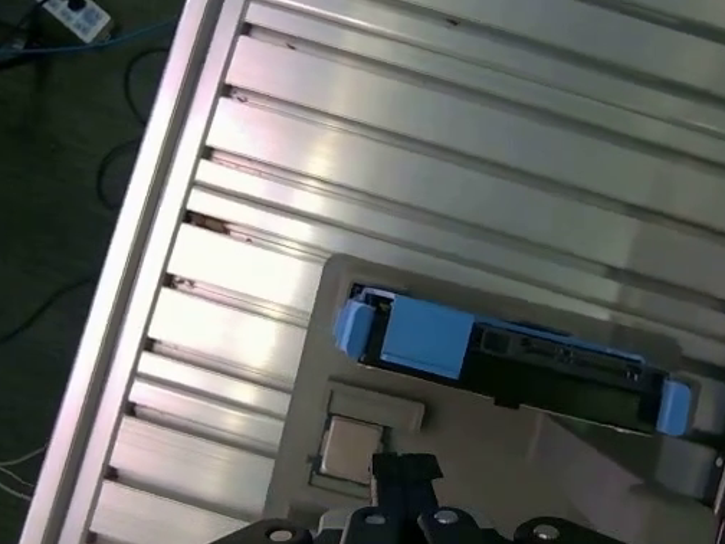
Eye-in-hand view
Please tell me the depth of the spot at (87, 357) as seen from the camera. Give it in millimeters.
341 mm.
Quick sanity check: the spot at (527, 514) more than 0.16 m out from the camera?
Yes
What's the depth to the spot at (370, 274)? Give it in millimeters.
Around 329 mm.
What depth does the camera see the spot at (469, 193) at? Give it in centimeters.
Somewhere near 34.5 cm.
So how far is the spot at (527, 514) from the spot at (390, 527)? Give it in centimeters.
Roughly 25.4 cm in a straight line.
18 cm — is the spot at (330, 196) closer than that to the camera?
No
